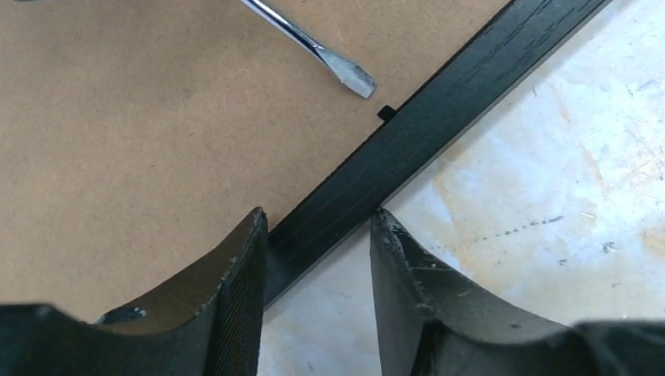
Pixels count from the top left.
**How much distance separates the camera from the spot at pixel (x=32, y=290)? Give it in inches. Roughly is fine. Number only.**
8

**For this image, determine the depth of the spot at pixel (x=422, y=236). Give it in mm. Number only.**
149

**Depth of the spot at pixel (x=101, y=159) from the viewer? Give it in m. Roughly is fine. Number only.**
0.18

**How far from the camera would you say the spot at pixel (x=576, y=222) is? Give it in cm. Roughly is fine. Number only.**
13

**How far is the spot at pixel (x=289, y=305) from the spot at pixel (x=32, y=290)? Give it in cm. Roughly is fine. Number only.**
12

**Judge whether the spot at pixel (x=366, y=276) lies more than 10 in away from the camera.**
no

